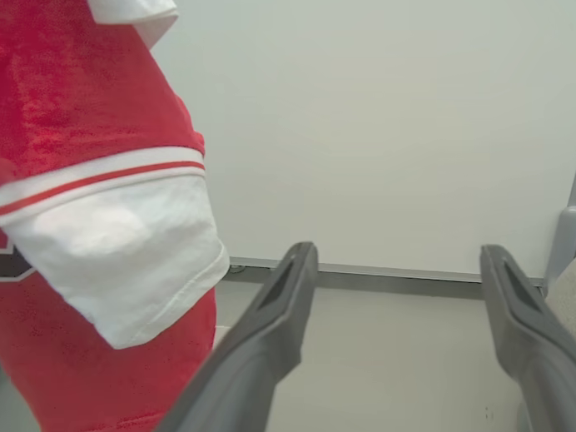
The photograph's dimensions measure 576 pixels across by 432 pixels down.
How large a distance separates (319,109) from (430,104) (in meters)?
0.180

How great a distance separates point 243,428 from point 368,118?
62.7 cm

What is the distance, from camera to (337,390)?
64.6cm

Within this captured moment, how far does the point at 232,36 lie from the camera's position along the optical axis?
25.95 inches

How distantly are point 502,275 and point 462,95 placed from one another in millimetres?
577

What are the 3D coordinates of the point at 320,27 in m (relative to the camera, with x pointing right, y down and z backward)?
(0.049, -0.279, -0.609)

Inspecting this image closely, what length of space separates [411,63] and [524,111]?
0.189 m

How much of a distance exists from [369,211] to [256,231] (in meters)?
0.231

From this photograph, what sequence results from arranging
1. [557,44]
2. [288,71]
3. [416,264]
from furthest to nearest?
[416,264] > [288,71] > [557,44]

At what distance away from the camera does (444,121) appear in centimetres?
61.1

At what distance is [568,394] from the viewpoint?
59mm

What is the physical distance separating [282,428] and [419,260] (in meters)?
0.367

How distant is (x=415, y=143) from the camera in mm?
643

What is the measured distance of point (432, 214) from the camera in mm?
693

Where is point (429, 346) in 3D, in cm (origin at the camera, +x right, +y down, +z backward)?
(24.6, 23.3, -68.7)

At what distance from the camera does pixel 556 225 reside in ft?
2.055

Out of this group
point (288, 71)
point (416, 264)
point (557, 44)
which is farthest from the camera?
point (416, 264)

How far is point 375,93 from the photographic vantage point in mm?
628

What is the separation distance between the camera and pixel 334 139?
0.687 metres

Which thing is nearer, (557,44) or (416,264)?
(557,44)

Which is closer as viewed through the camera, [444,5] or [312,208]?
[444,5]

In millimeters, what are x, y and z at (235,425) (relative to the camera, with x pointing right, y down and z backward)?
(-8, 33, -67)

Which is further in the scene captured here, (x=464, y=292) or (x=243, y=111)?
(x=464, y=292)
